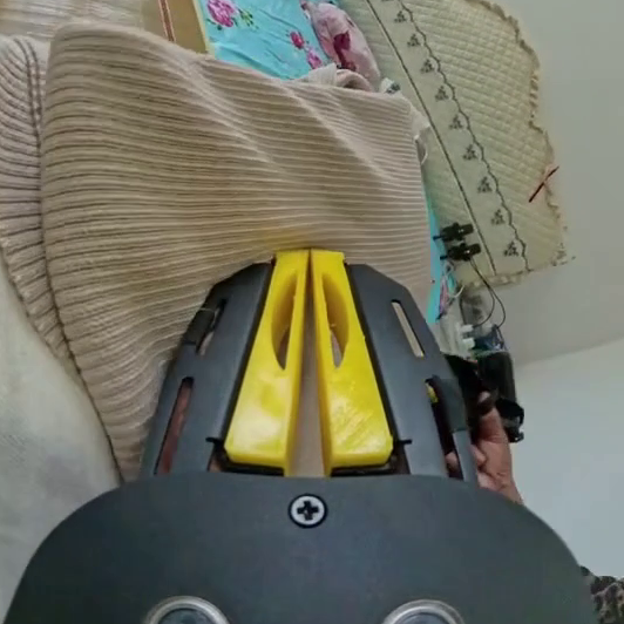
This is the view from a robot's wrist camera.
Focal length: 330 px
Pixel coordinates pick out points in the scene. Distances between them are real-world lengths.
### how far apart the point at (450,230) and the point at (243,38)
around 4.4 feet

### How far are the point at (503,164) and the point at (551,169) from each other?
around 0.9 feet

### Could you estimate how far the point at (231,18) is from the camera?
around 2.1 feet

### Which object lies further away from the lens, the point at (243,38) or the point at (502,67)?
the point at (502,67)

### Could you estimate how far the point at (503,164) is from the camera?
around 4.8 feet

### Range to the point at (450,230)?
around 5.3 feet

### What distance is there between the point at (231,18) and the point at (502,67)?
around 5.0 feet

